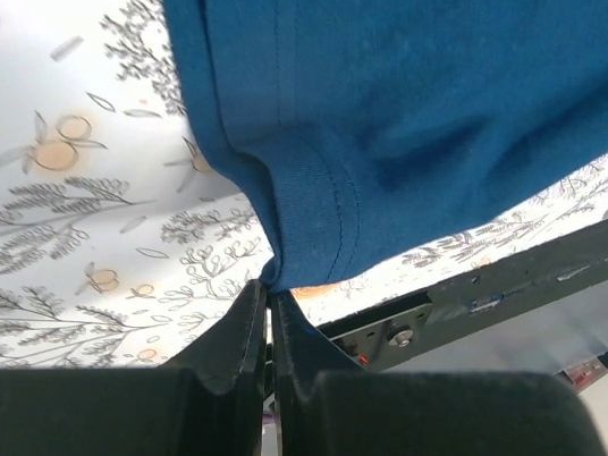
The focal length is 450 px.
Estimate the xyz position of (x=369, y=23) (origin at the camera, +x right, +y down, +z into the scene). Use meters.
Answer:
(0.020, -0.062, 0.137)

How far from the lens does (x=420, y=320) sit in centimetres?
33.4

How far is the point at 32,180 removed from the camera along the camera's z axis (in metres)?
0.129

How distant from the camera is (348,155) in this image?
15.5 centimetres

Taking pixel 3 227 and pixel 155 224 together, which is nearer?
pixel 3 227

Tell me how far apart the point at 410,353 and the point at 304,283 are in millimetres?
272

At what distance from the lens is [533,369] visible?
2.198 ft

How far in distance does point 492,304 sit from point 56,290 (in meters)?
0.333

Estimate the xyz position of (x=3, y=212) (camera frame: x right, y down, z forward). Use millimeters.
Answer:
(-94, -5, 133)

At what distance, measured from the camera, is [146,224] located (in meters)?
0.160

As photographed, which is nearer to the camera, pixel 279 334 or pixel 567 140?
pixel 279 334

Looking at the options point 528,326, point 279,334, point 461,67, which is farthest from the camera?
point 528,326

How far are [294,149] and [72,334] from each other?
0.130 meters

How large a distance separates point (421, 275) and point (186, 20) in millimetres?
215

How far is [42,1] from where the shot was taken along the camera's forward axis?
0.099 m

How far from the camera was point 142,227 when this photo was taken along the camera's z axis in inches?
6.34

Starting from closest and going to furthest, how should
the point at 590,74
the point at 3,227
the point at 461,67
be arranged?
the point at 3,227, the point at 461,67, the point at 590,74

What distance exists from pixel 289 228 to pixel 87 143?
0.066m

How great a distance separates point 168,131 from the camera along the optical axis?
137mm

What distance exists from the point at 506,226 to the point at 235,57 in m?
0.216

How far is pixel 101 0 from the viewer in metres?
0.104

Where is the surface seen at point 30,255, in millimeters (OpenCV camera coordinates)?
(-96, 10, 149)

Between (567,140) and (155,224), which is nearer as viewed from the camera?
(155,224)
